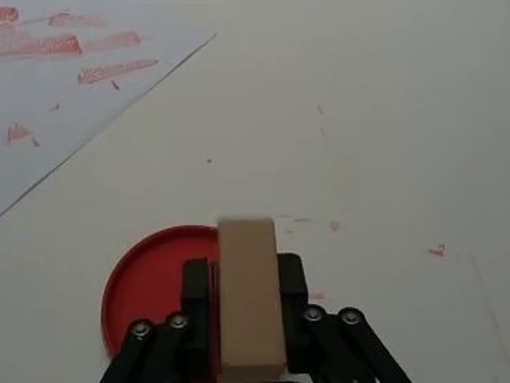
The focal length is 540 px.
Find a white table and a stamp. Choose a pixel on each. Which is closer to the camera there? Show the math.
White table: pixel (446, 122), depth ~ 26.7 cm
Stamp: pixel (246, 300), depth ~ 14.5 cm
Depths: 14.5 < 26.7
Answer: stamp
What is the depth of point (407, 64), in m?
0.292
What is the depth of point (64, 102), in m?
0.257
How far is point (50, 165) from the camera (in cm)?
23.3
